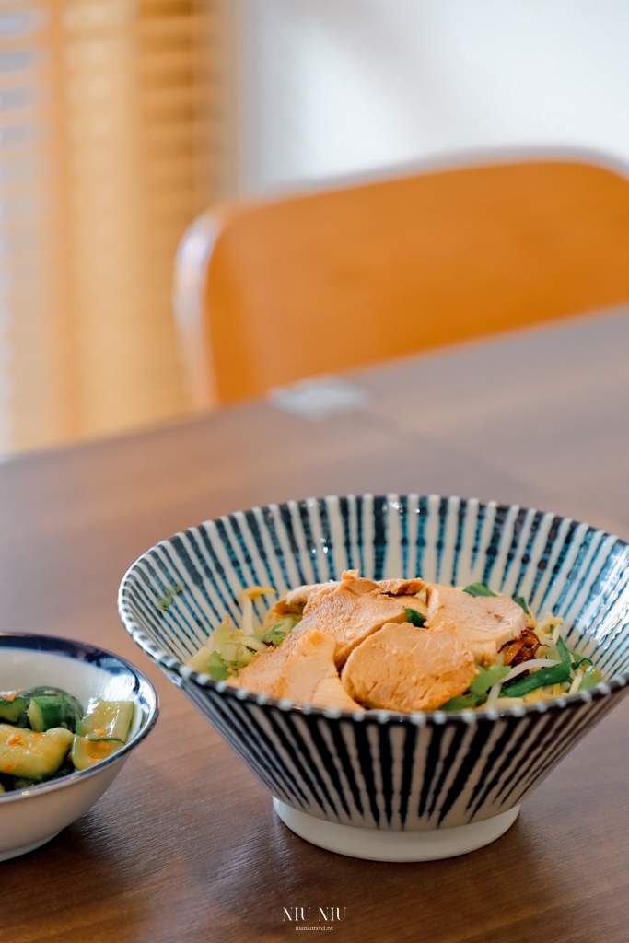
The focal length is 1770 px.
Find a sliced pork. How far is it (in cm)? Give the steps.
Position in the image: (408, 668)
Endpoints: (341, 676), (473, 660)
Size in the image = √((473 − 341)² + (676 − 660)²) = 133 px
Physical size ≈ 4.9 cm
Depth = focal length × physical size / size in the image = 1770 × 4.9 / 133 = 65.2 cm
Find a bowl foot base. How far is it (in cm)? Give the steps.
Position in the image: (394, 839)
Endpoints: (285, 824), (504, 833)
Size in the image = √((504 − 285)² + (833 − 824)²) = 219 px
Physical size ≈ 8.2 cm
Depth = focal length × physical size / size in the image = 1770 × 8.2 / 219 = 66.3 cm
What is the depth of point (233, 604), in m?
0.738
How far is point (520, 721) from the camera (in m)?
0.597
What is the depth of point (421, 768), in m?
0.607
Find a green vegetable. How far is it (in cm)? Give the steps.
Position in the image: (477, 688)
Endpoints: (446, 710), (507, 665)
Size in the image = √((507 − 446)² + (710 − 665)²) = 76 px
Physical size ≈ 2.8 cm
Depth = focal length × physical size / size in the image = 1770 × 2.8 / 76 = 65.2 cm
